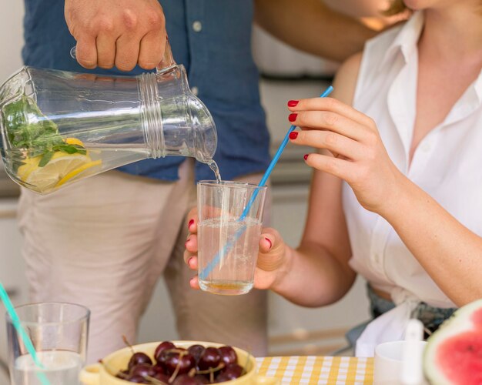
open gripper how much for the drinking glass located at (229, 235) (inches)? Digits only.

2.5

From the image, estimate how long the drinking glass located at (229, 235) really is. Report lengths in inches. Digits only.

4.7

